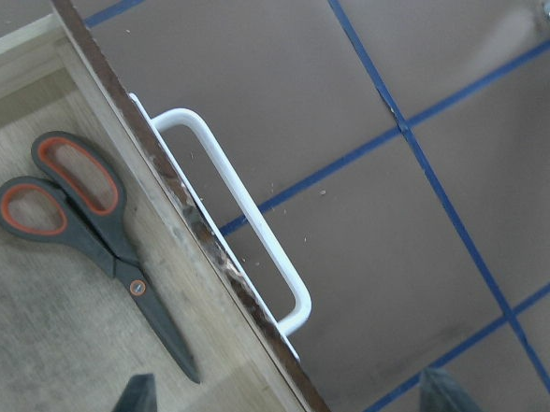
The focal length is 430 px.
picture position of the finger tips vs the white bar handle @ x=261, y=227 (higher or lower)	lower
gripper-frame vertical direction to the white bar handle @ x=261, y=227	up
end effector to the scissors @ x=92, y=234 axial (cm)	13.2
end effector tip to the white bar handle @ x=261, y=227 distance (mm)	141
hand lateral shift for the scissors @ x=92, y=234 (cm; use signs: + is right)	-12.0
